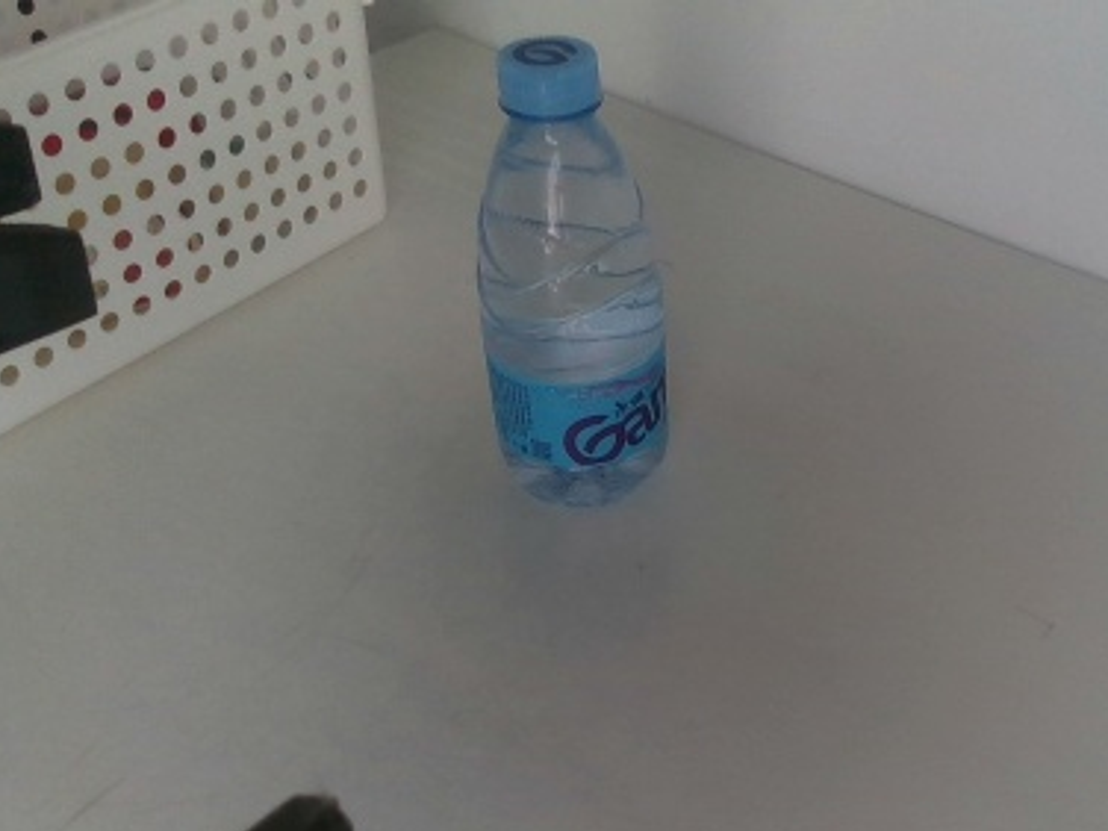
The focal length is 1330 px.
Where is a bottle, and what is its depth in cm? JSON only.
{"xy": [573, 281], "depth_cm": 44.1}
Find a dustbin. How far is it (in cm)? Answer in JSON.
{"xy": [198, 178], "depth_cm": 56.4}
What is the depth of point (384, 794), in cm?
41.5
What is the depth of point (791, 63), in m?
0.67
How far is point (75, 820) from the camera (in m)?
0.41
